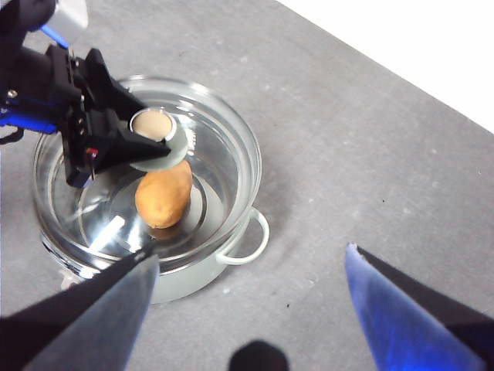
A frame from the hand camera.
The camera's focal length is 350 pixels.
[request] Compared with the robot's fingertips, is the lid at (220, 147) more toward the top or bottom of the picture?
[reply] top
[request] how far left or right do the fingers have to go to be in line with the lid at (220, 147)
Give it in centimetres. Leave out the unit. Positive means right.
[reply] -4.0
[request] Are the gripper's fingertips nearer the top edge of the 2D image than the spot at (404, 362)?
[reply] yes
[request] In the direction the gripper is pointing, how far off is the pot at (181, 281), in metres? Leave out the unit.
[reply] 0.197
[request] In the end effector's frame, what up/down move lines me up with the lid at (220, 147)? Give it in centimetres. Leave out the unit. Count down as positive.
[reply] 4.2
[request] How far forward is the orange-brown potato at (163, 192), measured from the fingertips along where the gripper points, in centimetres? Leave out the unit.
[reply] 26.6
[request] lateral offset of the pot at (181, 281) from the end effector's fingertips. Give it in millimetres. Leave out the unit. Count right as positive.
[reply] -76
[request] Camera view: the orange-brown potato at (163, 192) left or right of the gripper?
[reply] left
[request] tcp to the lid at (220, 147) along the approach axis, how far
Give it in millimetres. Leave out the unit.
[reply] 308
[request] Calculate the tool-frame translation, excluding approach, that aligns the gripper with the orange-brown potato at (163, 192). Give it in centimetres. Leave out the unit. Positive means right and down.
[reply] [-10.6, 8.6]
